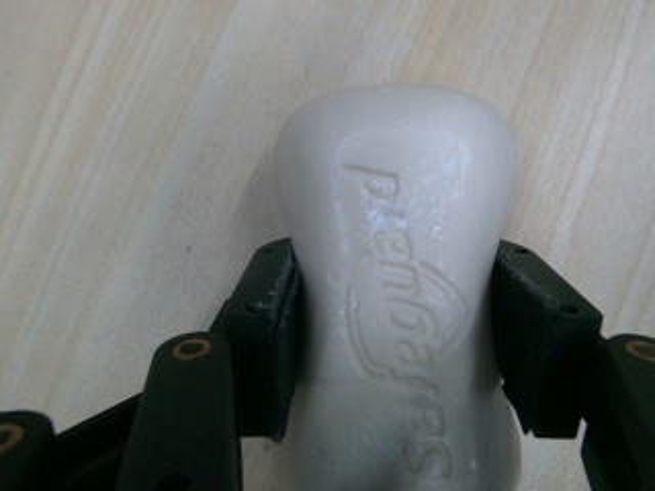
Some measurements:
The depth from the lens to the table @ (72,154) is 4.9 in.
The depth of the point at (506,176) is 3.2 in.
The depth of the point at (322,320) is 3.0 in.
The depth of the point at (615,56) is 4.6 in.
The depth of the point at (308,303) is 3.2 in.
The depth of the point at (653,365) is 2.4 in.
